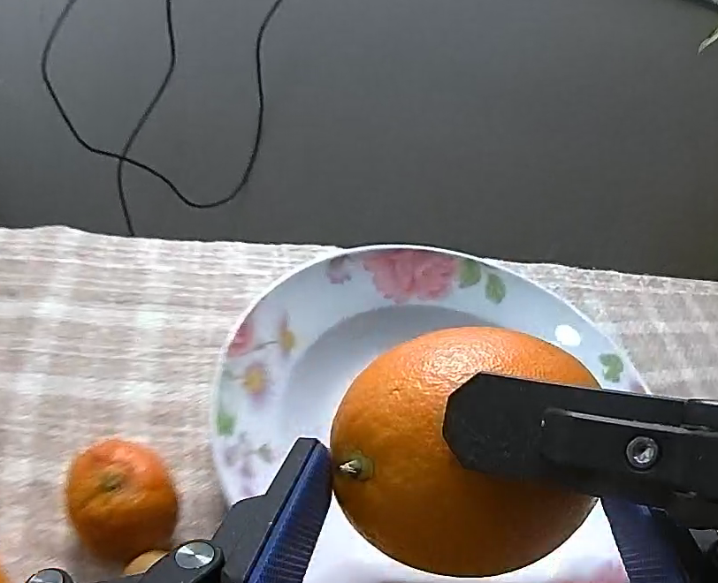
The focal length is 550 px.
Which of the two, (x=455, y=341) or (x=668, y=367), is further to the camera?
(x=668, y=367)

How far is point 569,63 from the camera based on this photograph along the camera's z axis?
517 mm

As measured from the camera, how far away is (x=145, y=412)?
0.657 feet

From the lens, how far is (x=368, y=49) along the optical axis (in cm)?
48.5

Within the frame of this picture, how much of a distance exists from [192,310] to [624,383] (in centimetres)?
19.7

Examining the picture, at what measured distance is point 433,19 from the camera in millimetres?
472

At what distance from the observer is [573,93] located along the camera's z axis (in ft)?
1.78

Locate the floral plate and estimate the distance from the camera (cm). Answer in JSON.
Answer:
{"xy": [301, 329], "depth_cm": 21.4}

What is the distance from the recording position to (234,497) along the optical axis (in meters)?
0.15

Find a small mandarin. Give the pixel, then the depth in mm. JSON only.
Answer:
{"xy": [121, 497], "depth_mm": 143}

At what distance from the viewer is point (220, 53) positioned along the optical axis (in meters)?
0.45

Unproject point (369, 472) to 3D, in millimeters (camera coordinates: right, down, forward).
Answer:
(1, 36, 105)

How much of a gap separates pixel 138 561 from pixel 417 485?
9.7cm

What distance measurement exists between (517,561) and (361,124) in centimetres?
50.1

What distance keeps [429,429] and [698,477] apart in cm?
5.4

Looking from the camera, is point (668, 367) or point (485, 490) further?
point (668, 367)

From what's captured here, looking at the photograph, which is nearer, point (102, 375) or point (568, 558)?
point (568, 558)

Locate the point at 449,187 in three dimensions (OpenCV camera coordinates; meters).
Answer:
(0.103, -0.121, 0.618)

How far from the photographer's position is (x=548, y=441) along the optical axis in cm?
7.9
